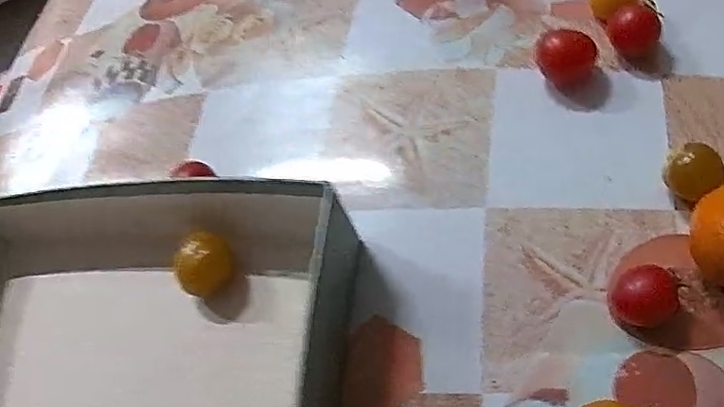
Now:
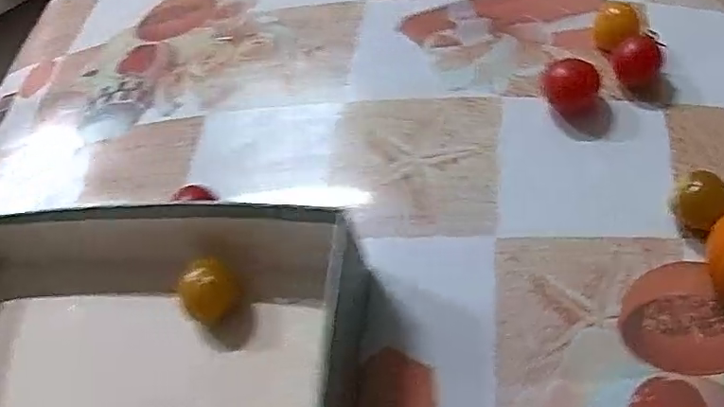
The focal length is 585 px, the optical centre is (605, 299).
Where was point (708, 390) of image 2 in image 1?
[697, 365]
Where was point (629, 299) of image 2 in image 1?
[619, 272]
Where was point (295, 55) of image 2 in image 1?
[294, 30]
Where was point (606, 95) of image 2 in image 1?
[603, 65]
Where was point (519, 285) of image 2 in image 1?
[507, 256]
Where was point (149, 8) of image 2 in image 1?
out of view
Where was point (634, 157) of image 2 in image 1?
[629, 128]
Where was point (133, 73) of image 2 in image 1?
[137, 52]
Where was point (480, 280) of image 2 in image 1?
[469, 252]
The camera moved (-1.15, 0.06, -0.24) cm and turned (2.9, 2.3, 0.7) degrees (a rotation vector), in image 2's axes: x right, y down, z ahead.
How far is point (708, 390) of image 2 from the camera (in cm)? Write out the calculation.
In image 1: (697, 365)
Lens distortion: small
Without the rotation = (697, 365) rotated by (-2.9, -2.3, -0.7) degrees = (675, 394)
Shift in x = 675 - 708 = -33 px
Pixels from centre = 675 - 605 = 70 px
Depth = (focal length * move right - pixels from centre * move ahead) / shift = (585 * (-1.15) - 70 * (-0.24)) / (-33) = (-672.75 - (-16.8)) / (-33) = -655.95 / (-33) = 19.9 cm
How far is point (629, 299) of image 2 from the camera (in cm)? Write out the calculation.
In image 1: (619, 272)
Lens distortion: small
Without the rotation = (619, 272) rotated by (-2.9, -2.3, -0.7) degrees = (595, 302)
Shift in x = 595 - 629 = -34 px
Pixels from centre = 595 - 605 = -10 px
Depth = (focal length * move right - pixels from centre * move ahead) / shift = (585 * (-1.15) - (-10) * (-0.24)) / (-34) = (-672.75 - 2.4) / (-34) = -675.15 / (-34) = 19.9 cm
